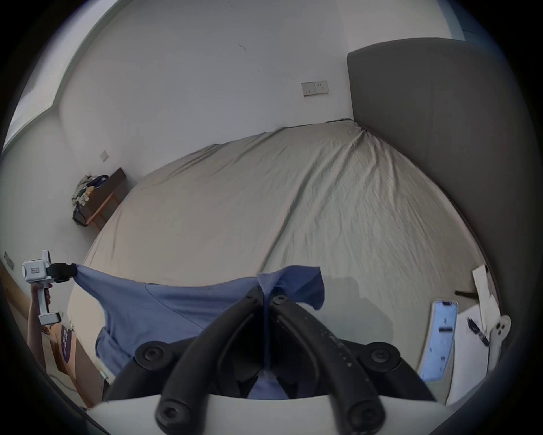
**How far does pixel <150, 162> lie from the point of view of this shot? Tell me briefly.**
Maybe 120.8 cm.

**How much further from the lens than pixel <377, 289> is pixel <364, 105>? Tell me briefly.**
Pixel <364, 105> is 43.2 cm farther back.

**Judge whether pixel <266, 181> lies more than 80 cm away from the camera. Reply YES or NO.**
NO

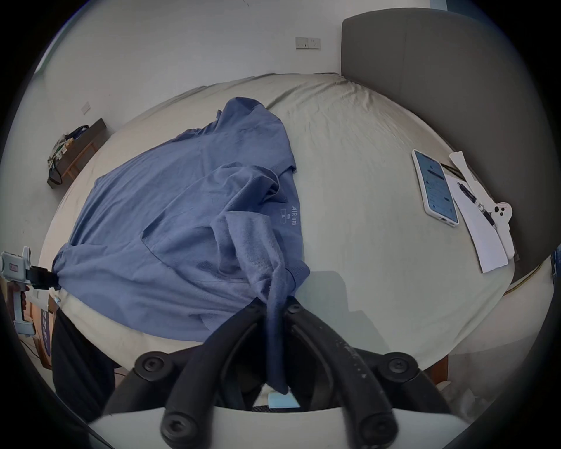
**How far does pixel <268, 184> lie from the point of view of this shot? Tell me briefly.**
Maybe 19.1 cm.

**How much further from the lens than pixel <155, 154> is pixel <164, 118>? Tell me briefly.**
Pixel <164, 118> is 22.1 cm farther back.

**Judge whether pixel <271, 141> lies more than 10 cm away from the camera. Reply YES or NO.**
YES

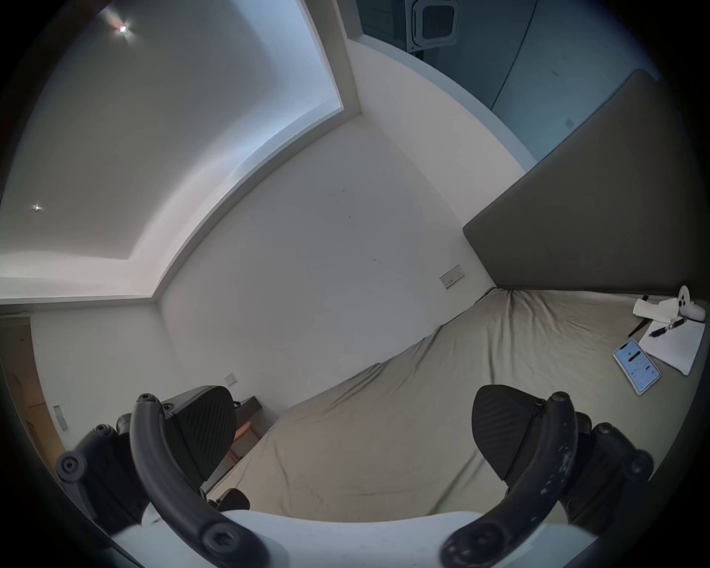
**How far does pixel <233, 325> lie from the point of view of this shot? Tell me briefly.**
Maybe 170.7 cm.

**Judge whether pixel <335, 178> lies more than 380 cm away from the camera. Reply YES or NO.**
NO

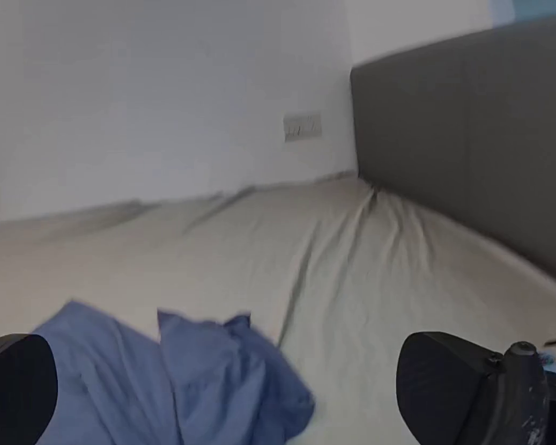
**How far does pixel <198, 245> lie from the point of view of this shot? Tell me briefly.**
Maybe 84.6 cm.

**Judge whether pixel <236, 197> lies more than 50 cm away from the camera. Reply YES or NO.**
YES

